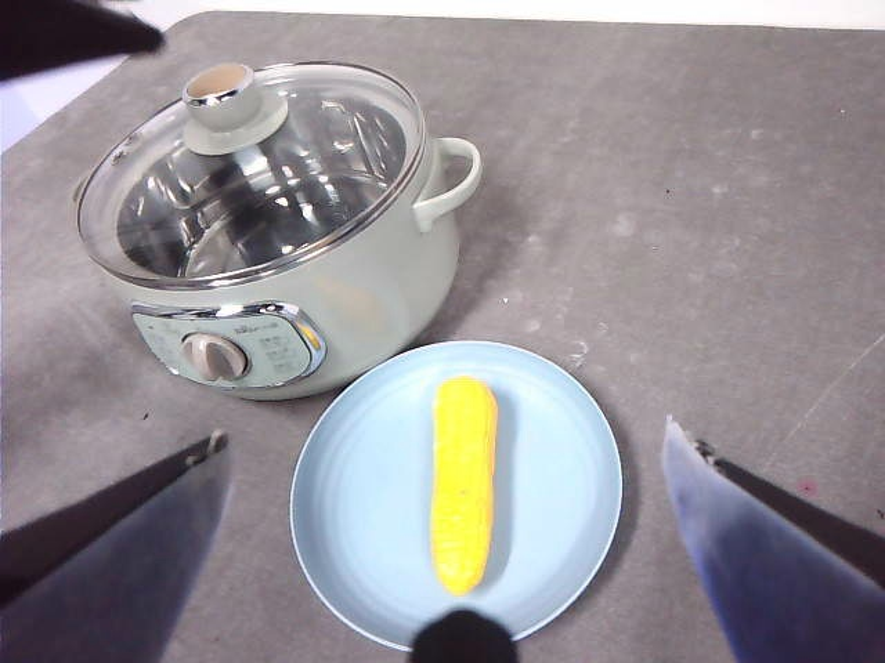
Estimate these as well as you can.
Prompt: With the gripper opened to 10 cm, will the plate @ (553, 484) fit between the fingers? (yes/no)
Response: No

